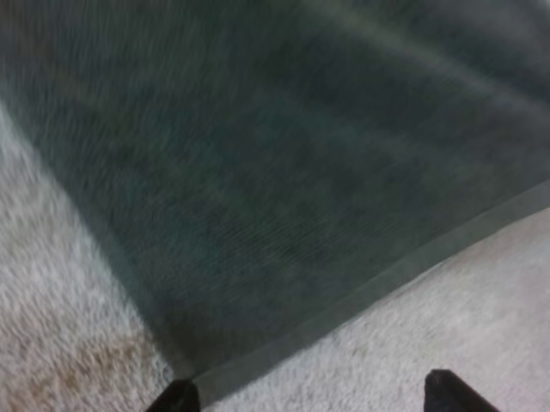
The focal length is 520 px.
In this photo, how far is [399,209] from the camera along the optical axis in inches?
6.33

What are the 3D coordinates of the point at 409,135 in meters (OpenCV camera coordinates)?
(0.038, -0.025, 0.162)

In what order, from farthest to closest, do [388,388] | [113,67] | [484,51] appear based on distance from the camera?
[388,388]
[484,51]
[113,67]

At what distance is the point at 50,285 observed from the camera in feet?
0.60

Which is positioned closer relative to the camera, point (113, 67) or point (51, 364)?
point (113, 67)

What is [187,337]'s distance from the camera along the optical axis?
0.13 m

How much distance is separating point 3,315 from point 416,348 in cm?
17.8

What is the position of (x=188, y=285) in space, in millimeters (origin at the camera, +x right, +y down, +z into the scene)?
(-24, 17, 129)

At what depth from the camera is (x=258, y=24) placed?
5.50 inches

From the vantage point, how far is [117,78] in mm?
123

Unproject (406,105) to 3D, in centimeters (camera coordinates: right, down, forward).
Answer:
(3.7, -3.4, 16.2)

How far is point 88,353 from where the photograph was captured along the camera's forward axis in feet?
0.61

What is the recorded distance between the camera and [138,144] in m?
0.12

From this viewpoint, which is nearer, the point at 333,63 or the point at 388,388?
the point at 333,63

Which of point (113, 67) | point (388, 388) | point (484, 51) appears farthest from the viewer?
point (388, 388)

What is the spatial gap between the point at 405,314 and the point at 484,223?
87 millimetres

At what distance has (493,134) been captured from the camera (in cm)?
18.0

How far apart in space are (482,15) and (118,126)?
129mm

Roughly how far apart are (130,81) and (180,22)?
0.03 metres

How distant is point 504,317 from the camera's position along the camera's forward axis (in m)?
0.28

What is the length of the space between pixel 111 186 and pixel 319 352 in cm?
10.9

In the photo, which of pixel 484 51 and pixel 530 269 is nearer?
pixel 484 51

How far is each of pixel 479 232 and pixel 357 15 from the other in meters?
0.08
